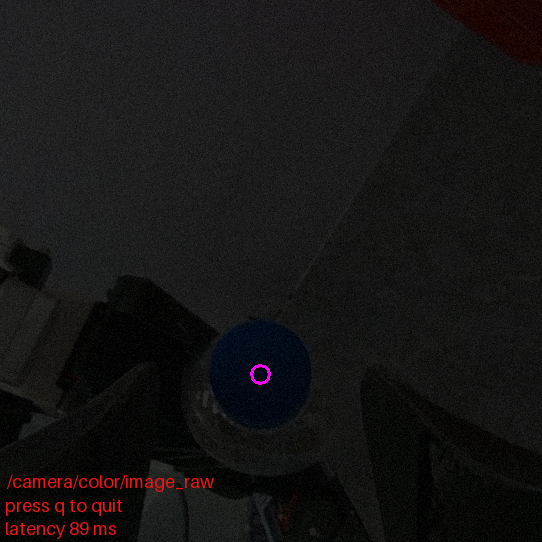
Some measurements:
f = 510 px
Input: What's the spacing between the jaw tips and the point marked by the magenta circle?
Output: 0.5 cm
